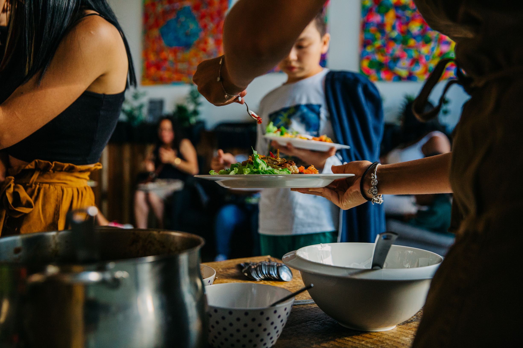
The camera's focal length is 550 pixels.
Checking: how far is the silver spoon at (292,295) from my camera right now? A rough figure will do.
86 cm
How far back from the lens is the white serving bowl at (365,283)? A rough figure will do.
88 cm
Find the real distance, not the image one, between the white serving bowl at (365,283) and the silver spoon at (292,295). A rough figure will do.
12 cm
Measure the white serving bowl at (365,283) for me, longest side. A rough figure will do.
24 cm
